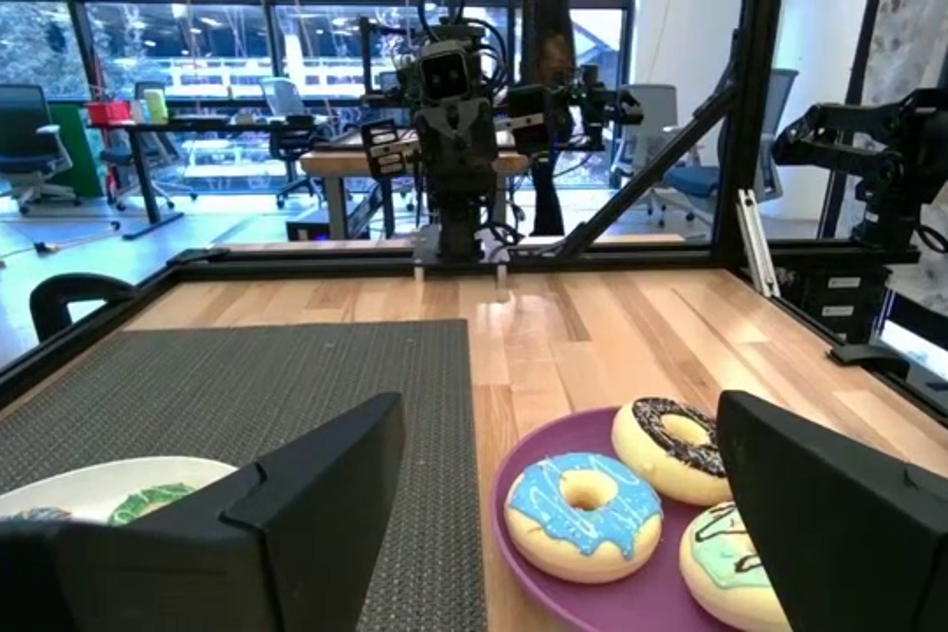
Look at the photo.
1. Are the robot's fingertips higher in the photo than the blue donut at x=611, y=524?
Yes.
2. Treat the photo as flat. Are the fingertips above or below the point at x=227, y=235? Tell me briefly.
In the photo, the fingertips are below the point at x=227, y=235.
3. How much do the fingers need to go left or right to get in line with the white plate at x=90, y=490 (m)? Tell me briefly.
0.255m to the left to line up with the white plate at x=90, y=490.
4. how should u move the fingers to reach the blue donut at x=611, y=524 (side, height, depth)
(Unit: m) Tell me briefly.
0.038m to the right, 0.134m down and 0.134m forward from the fingertips.
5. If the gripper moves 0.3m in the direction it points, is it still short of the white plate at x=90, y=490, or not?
No.
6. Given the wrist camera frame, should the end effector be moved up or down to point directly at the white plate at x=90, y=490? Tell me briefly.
The gripper should go down.
